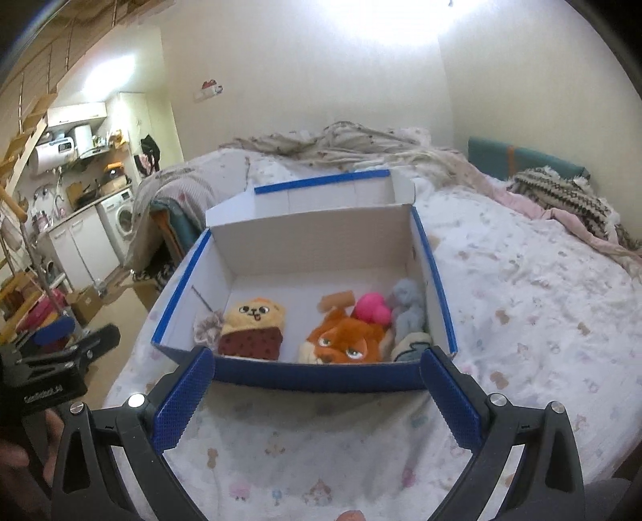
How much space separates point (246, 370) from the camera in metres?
0.245

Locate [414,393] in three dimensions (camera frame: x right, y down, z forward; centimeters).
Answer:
(11.5, 14.0, 26.0)

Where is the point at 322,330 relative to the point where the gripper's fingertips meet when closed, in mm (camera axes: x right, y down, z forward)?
(3, 31, 186)

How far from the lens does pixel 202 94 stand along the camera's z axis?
4.275ft

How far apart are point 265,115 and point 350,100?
23.64 inches

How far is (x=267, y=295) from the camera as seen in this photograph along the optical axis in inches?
16.68

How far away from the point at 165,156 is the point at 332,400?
3972 mm

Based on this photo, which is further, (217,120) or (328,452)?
(217,120)

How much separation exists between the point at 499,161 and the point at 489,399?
4.782 ft

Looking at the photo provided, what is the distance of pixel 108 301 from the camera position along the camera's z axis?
1602 millimetres

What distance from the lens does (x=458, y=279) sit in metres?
0.404

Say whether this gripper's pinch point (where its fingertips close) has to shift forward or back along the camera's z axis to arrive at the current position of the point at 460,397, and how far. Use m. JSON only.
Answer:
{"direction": "back", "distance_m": 0.062}

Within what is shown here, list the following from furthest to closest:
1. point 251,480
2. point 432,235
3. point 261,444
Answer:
1. point 432,235
2. point 261,444
3. point 251,480

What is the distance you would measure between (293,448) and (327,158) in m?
1.455

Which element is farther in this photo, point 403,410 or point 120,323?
point 120,323

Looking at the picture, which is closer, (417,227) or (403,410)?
(403,410)

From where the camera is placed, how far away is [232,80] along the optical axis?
127.3 cm

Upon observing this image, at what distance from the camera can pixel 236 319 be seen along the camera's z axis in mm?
323

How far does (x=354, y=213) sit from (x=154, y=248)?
27.97 inches

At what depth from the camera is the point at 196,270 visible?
0.345 metres

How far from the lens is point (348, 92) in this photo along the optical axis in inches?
53.38

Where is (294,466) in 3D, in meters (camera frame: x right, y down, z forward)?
(-0.027, 0.201, 0.207)

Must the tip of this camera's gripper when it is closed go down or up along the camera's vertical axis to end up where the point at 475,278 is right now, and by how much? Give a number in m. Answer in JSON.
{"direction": "up", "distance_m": 0.036}

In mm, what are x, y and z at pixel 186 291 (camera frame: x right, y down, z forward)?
(-191, 18, 319)

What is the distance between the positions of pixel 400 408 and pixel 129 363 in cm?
45.8

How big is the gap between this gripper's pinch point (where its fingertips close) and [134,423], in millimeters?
99

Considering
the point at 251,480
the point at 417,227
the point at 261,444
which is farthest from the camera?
the point at 417,227
